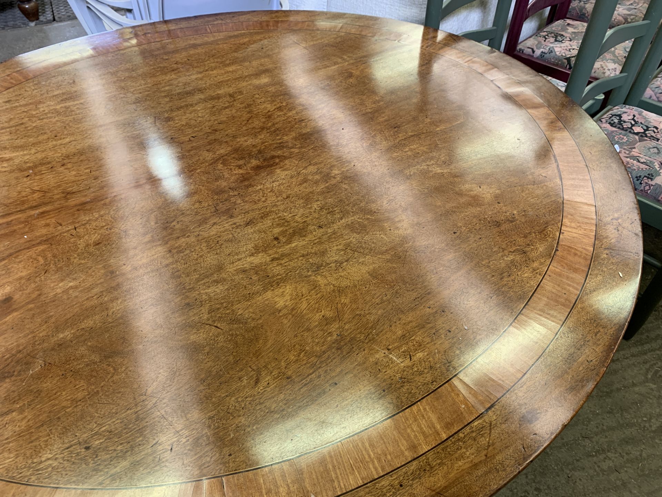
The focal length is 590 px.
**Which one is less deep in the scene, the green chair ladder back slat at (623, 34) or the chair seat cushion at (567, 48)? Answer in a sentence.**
The green chair ladder back slat at (623, 34) and the chair seat cushion at (567, 48) differ in depth, and the closer of them is the green chair ladder back slat.

